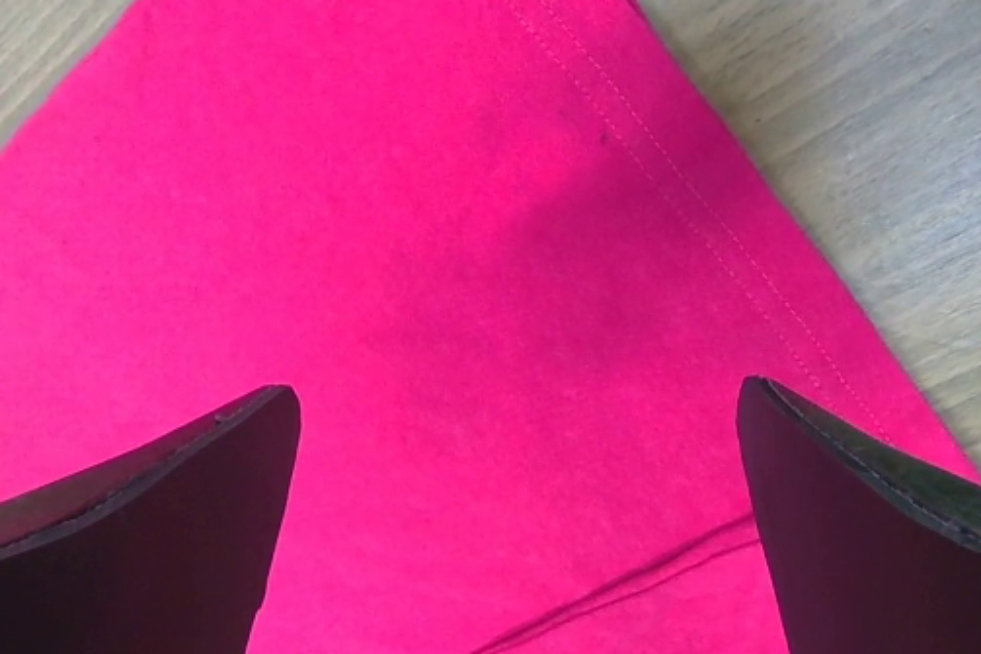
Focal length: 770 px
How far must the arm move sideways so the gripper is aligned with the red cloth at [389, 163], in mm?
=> 37 mm to the left or so.
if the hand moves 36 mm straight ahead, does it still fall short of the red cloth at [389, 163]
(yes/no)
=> Yes.
